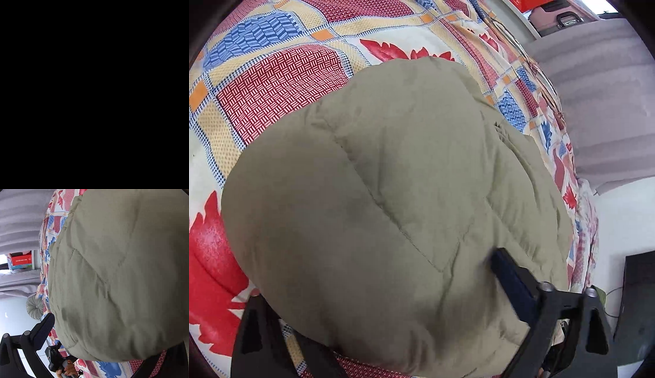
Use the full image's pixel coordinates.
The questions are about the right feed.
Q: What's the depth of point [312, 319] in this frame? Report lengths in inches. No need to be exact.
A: 2 in
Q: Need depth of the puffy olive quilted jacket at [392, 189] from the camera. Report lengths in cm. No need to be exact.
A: 9 cm
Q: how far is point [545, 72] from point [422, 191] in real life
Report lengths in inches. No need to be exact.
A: 35 in
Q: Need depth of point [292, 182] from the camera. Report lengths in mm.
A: 66 mm
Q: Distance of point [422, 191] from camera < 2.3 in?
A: Nope
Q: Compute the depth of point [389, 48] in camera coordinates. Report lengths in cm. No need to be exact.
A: 14 cm
